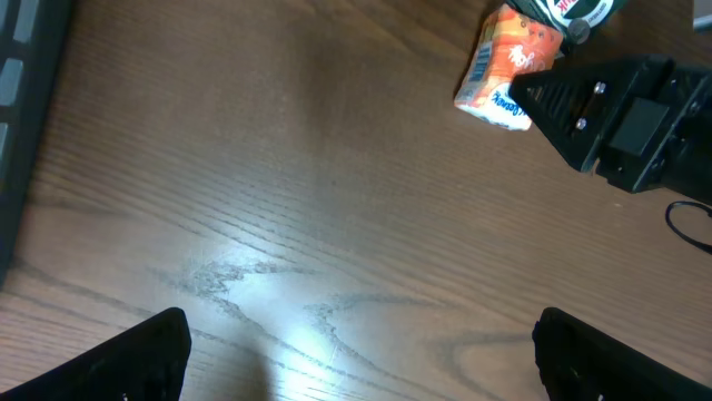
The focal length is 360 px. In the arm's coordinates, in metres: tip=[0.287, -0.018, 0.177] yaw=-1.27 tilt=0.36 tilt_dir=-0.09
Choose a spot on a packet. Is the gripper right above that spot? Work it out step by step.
Packet: pixel (517, 46)
Spot straight below the gripper: (321, 216)
Error right in the picture ~ 0.134 m
Error up in the picture ~ 0.123 m
Picture right, in the arm's axes = (cos(yaw), sin(yaw)) = (cos(-1.27), sin(-1.27)) = (0.296, -0.955)
Picture up, in the arm's axes = (-sin(yaw), cos(yaw)) = (0.955, 0.296)
Move = error right * picture right + error up * picture up = 0.134 * (0.296, -0.955) + 0.123 * (0.955, 0.296) = (0.157, -0.092) m
New position = tip + move = (0.287, -0.018) + (0.157, -0.092) = (0.444, -0.110) m
Length of the move = sqrt(0.157**2 + (-0.092)**2) = 0.182 m
Lined up (within 0.02 m)? 0.182 >= 0.02, so no
